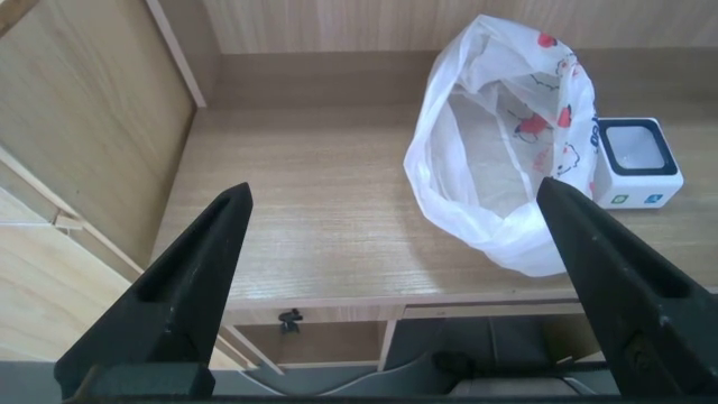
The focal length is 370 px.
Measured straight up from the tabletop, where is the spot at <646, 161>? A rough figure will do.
60 mm
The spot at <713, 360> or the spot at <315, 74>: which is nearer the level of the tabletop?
the spot at <315, 74>
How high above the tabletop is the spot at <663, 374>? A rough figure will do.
334 mm
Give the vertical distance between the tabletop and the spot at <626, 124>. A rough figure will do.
68 mm
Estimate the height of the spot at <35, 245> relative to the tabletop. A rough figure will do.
62 mm
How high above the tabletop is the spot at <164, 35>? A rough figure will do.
128 mm
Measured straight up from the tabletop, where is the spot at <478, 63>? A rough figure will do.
80 mm
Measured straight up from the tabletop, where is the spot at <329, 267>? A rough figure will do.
0 mm
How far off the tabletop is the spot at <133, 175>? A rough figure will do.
51 mm
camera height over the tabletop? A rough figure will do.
413 mm
